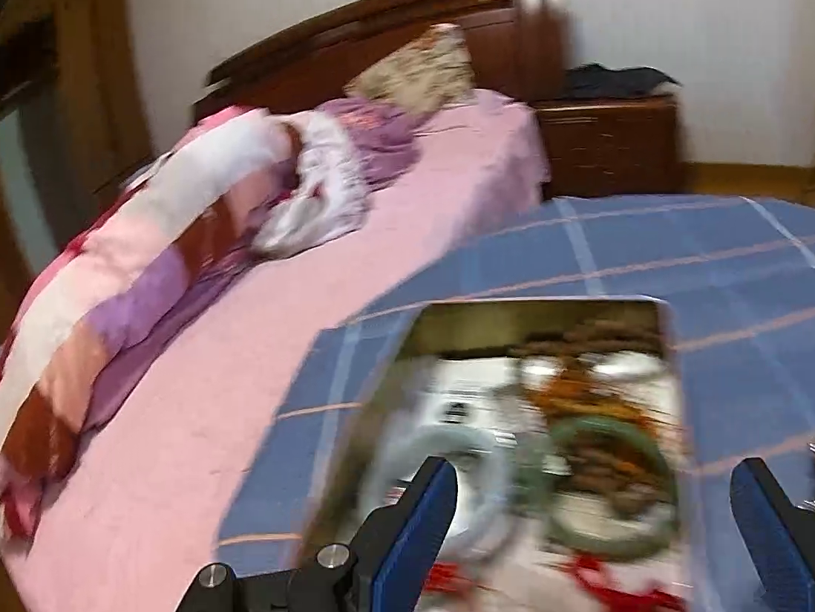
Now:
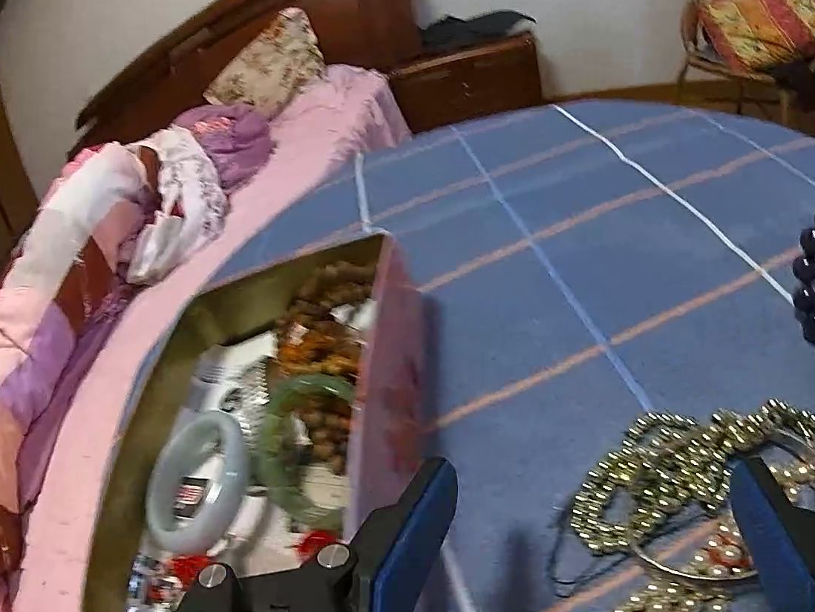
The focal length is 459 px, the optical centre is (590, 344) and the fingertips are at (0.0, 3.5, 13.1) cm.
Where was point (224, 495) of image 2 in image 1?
[490, 510]
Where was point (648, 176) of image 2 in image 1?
out of view
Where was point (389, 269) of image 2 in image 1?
[676, 340]
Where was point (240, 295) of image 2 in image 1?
[479, 315]
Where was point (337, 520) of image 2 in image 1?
[614, 546]
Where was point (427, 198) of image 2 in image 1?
[644, 266]
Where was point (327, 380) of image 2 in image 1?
[620, 425]
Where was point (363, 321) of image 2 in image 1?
[613, 372]
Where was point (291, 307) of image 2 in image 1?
[534, 342]
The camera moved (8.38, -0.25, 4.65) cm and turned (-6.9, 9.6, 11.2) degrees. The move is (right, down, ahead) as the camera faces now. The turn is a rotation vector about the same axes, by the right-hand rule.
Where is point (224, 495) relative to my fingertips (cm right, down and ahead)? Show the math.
In image 1: (490, 510)
Lens distortion: too large to triangulate
Depth by eye ≈ 12.9 cm
Right of the camera ≈ -14.3 cm
Down from the camera ≈ 5.9 cm
From the fingertips = (right, down, depth) - fingertips = (-14.3, 5.9, 12.9) - (0.0, 3.5, 13.1) = (-14.3, 2.4, -0.2) cm
Between the fingers? no
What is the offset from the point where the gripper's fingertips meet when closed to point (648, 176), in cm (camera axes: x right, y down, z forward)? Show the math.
In image 1: out of view, so can't triangulate
Depth by eye ≈ 28.6 cm
Right of the camera ≈ 3.8 cm
Down from the camera ≈ -11.1 cm
From the fingertips = (right, down, depth) - fingertips = (3.8, -11.1, 28.6) - (0.0, 3.5, 13.1) = (3.8, -14.6, 15.5) cm
Between the fingers? no
